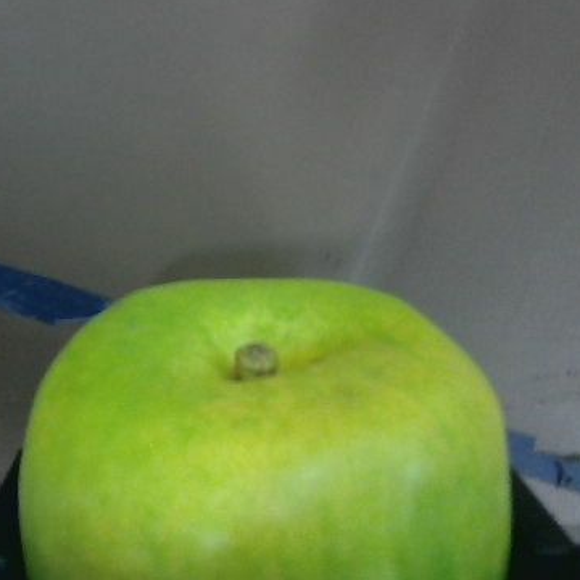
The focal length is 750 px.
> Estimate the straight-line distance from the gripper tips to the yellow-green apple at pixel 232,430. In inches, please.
2.2 inches
